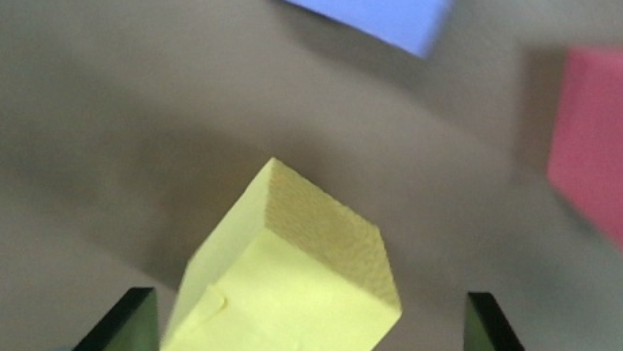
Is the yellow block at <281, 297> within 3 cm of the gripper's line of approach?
Yep
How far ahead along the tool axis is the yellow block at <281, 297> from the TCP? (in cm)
0.8 cm in the pointing direction.
